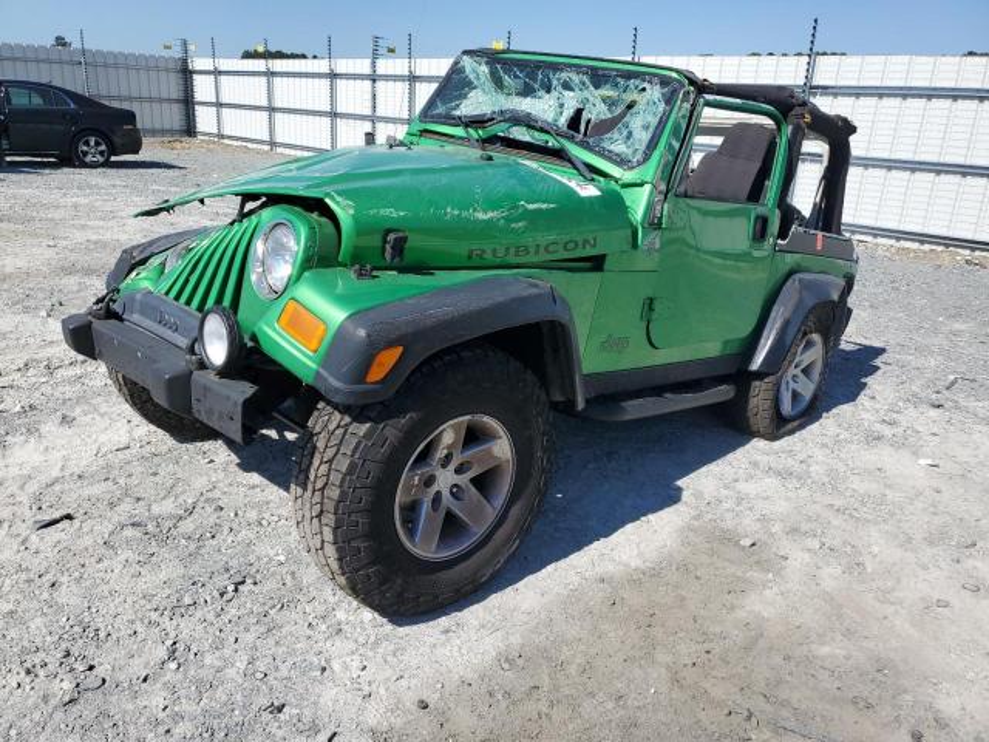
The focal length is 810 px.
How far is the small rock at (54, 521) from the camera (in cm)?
337.7
